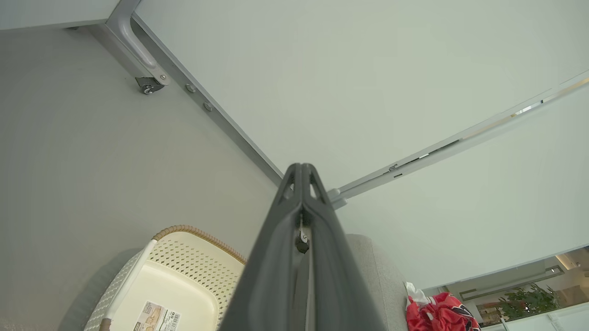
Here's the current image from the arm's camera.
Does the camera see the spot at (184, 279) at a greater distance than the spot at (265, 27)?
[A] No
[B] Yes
A
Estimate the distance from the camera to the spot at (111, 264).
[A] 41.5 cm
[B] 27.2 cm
A
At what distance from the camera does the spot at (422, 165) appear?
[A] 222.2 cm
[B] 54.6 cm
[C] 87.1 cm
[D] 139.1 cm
C
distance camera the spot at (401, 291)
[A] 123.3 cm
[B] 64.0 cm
B
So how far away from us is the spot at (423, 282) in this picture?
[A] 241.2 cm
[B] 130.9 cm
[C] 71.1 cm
B
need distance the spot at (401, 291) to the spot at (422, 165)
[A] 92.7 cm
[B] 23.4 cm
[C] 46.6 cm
C
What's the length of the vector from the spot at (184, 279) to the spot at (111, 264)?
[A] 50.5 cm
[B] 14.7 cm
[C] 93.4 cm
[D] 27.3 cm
B
